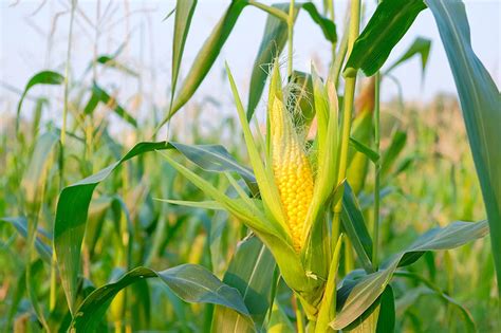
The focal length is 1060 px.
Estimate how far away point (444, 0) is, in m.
0.931
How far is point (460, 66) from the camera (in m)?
0.857
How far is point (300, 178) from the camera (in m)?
0.994
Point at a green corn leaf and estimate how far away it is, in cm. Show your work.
Location: (77, 220)
Edge pixels: (67, 300), (138, 144)
Apparent size = √((138 - 67)² + (300 - 144)²) = 171 px
Real size ≈ 19.0 cm
Distance from the camera = focal length × real size / apparent size = 1060 × 19.0 / 171 = 117.8 cm
